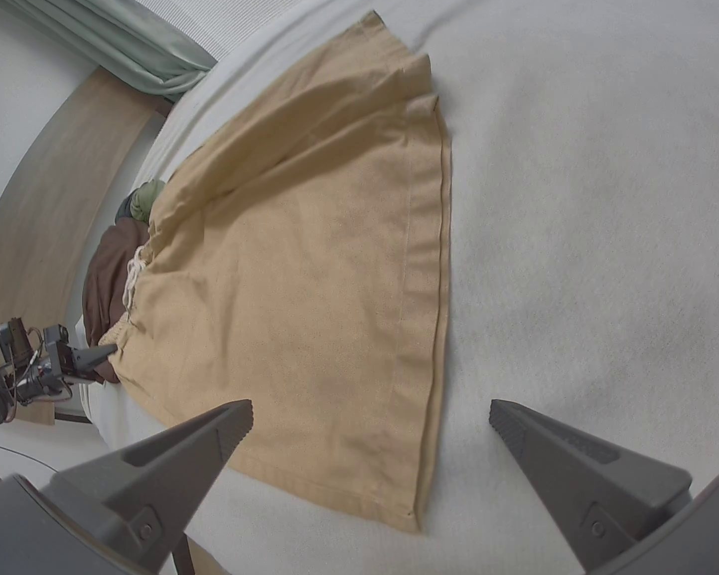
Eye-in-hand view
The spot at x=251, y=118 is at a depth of 269 millimeters.
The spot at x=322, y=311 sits 155 millimeters from the camera.
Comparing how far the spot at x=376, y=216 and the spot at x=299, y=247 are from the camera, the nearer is the spot at x=376, y=216.
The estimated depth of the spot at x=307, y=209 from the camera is 188 millimeters.
